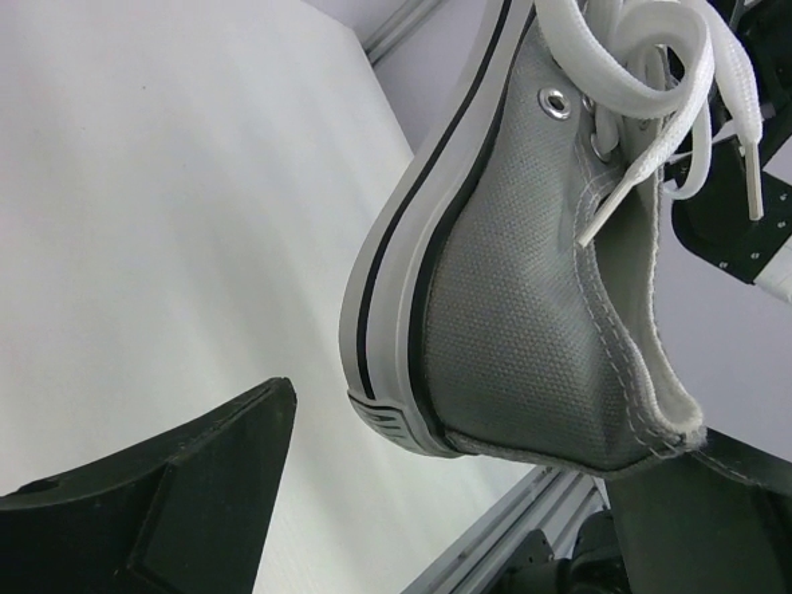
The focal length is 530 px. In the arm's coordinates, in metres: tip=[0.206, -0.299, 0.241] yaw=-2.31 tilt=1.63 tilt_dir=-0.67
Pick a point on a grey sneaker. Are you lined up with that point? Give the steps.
Grey sneaker: pixel (499, 338)
Where the gripper would land if lowered vertically: (95, 572)
Error right in the image ≈ -0.029 m (measured in the arm's xy plane; from this camera angle, the point appears right of the landing spot)
Error up in the image ≈ -0.026 m (measured in the arm's xy plane; from this camera angle, the point appears above the landing spot)
Image right, in the arm's axes = (cos(yaw), sin(yaw)) = (cos(-2.31), sin(-2.31)) = (-0.674, -0.739)
Image up, in the arm's axes = (-sin(yaw), cos(yaw)) = (0.739, -0.674)
Move = error right * image right + error up * image up = -0.029 * (-0.674, -0.739) + (-0.026) * (0.739, -0.674) = (0.000, 0.039) m
Goal = tip + move = (0.206, -0.299) + (0.000, 0.039) = (0.206, -0.260) m
Distance to move = sqrt(0.000^2 + 0.039^2) = 0.039 m
Lined up (within 0.02 m)? 0.039 >= 0.02, so no
